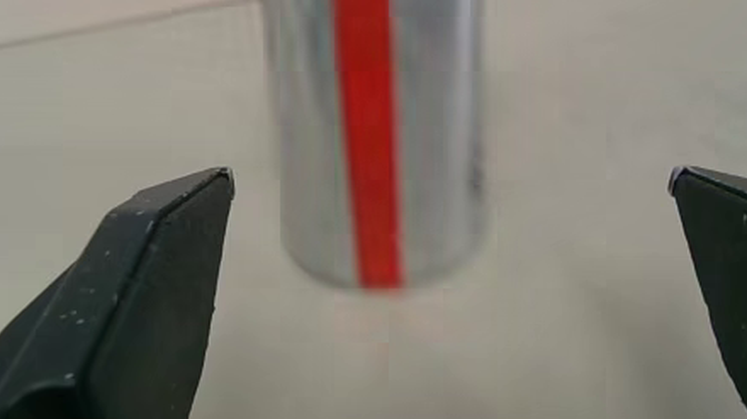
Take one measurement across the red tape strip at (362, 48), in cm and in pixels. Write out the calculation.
Real size ≈ 1.1 cm
Opposite edges: (336, 49), (392, 47)
Size in pixels = sqrt((392 - 336)^2 + (49 - 47)^2) = 56 px
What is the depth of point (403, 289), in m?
0.157
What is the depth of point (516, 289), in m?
0.152
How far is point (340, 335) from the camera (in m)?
0.146
